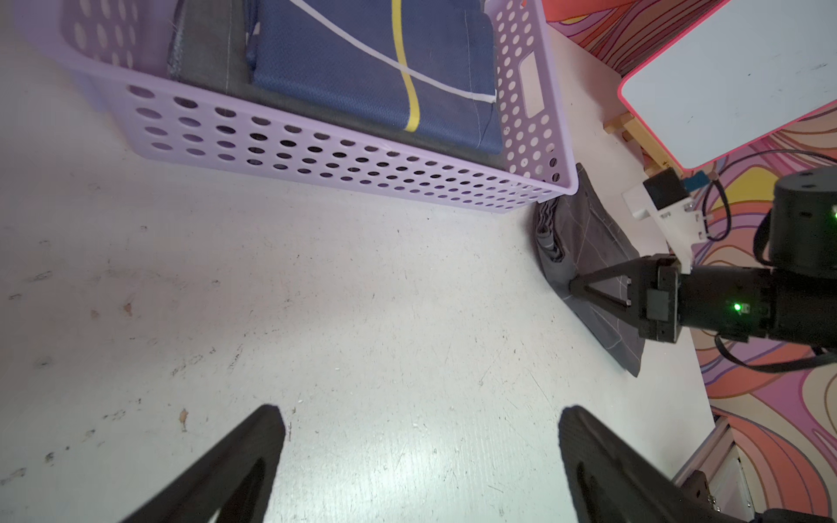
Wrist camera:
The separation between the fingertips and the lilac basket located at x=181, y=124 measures 7in.
